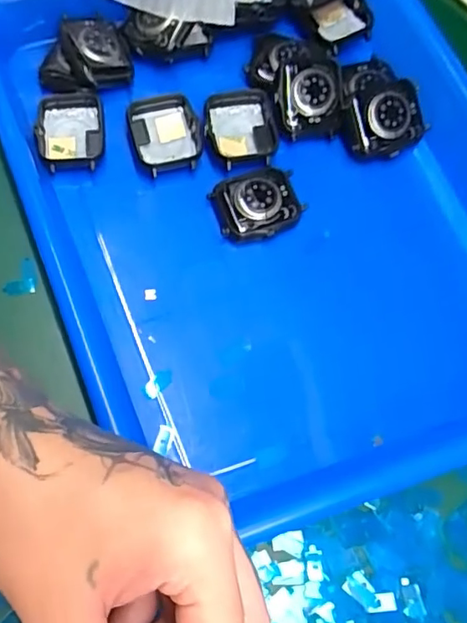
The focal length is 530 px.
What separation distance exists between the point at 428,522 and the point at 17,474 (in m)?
0.21

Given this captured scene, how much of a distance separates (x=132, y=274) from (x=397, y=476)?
0.17 meters

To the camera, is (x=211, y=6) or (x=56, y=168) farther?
(x=211, y=6)

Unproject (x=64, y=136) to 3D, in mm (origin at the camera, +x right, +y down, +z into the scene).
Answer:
(-101, -97, 314)

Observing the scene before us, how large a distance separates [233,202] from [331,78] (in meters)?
0.09

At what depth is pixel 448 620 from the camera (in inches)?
9.85

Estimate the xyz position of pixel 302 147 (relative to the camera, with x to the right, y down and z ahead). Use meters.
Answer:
(0.032, -0.088, 0.343)

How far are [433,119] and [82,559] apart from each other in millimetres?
317

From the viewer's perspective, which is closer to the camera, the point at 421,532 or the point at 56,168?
the point at 421,532

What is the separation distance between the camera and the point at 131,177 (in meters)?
0.31

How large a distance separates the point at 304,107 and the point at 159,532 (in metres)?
0.27

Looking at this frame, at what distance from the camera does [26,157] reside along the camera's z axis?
11.74 inches

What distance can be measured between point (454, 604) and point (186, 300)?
199 millimetres

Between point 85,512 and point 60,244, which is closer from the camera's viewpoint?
point 85,512

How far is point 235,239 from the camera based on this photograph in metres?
0.31

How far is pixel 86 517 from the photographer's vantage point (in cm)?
14.0

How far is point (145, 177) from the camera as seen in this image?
1.030ft

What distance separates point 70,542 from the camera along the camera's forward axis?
138 mm

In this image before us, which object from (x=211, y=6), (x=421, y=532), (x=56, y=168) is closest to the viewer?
(x=421, y=532)

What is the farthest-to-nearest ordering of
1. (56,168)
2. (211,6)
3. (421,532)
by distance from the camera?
(211,6), (56,168), (421,532)

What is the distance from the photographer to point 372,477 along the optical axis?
248mm

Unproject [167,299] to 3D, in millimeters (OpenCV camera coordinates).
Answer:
(-39, -4, 289)

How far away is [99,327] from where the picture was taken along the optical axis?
0.904 ft
